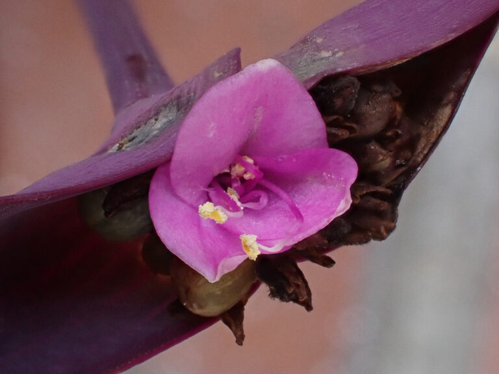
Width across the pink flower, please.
0.8 inches

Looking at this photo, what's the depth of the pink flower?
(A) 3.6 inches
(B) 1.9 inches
A

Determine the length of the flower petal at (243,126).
0.5 inches

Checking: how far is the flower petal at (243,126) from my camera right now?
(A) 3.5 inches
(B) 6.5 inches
A

